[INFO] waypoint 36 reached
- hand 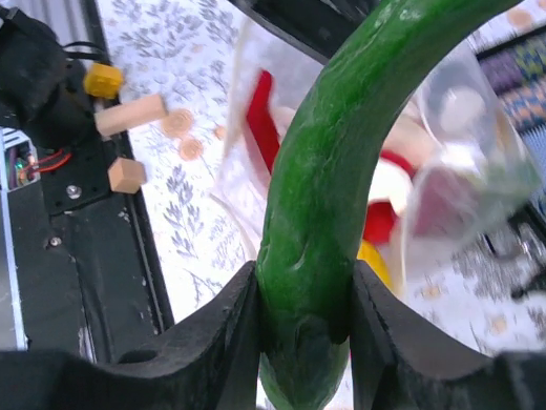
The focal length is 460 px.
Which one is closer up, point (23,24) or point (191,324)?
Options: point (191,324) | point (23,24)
point (191,324)
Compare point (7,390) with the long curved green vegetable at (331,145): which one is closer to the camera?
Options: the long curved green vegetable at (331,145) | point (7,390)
point (7,390)
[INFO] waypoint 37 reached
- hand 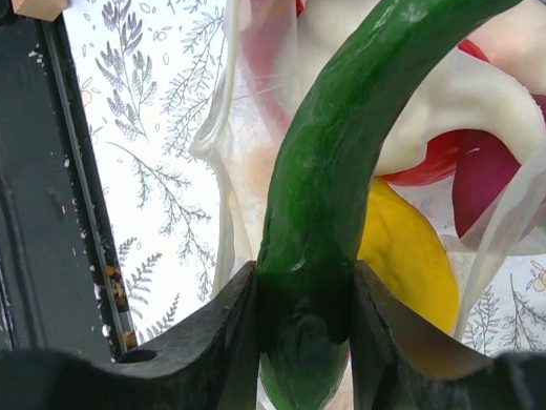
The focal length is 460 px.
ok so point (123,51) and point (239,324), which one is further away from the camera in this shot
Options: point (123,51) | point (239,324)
point (123,51)
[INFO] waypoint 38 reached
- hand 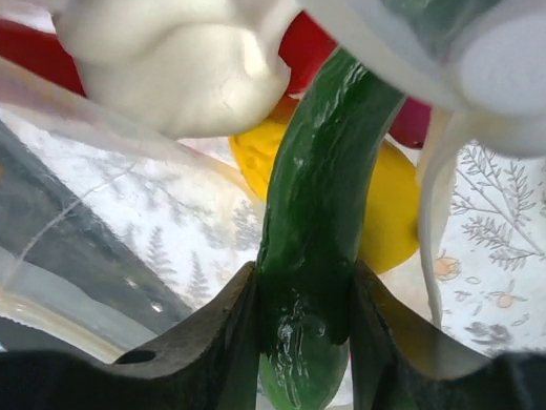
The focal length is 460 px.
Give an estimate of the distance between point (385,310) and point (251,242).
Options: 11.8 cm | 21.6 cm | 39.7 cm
21.6 cm
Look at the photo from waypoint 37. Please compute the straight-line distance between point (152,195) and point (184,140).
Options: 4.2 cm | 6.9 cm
4.2 cm
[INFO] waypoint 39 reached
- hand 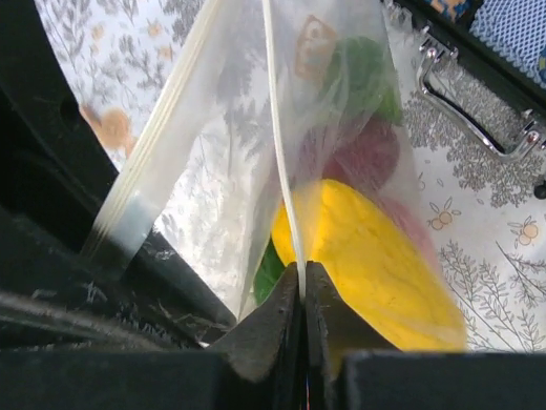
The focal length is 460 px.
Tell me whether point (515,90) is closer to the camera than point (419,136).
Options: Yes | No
Yes
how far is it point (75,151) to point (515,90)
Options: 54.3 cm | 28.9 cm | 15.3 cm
28.9 cm
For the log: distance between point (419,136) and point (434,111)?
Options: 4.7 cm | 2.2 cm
2.2 cm
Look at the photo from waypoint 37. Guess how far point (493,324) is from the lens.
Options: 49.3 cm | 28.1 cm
28.1 cm
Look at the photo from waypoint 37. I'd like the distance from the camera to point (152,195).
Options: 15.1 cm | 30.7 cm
30.7 cm
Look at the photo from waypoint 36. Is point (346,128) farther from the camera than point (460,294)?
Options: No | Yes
No
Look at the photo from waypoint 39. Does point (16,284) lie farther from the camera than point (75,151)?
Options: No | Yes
No
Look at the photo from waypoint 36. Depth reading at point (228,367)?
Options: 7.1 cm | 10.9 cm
7.1 cm
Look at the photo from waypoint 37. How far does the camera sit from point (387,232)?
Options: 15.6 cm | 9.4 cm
15.6 cm
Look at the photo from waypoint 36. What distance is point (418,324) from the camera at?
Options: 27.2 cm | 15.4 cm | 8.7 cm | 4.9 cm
8.7 cm
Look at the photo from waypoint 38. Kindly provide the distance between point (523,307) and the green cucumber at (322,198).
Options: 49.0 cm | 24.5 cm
24.5 cm
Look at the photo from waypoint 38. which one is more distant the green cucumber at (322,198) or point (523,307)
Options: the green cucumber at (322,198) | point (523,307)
point (523,307)
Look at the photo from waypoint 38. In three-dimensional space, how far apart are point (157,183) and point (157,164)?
1.3 cm.
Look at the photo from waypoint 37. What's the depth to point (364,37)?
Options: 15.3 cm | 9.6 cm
9.6 cm
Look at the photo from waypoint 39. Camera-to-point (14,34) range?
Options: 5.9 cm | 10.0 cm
10.0 cm
